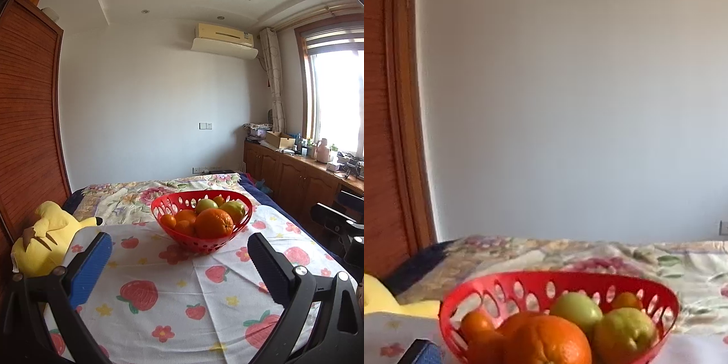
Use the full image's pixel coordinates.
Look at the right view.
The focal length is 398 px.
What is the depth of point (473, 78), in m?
2.116
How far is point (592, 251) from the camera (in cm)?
145.9
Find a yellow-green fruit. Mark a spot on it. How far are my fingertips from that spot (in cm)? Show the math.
Where the fingertips would meet: at (589, 343), depth: about 12.9 cm
Yellow-green fruit: at (626, 335), depth: about 33.8 cm
Ahead = object depth - fingertip depth = 33.8 - 12.9 = 20.9 cm
Right of the fingertips: about 3.4 cm
Down from the fingertips: about 5.2 cm
Distance = sqrt(ahead^2 + right^2 + down^2) = sqrt(20.9^2 + 3.4^2 + 5.2^2) = 21.8 cm
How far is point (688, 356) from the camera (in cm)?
45.7
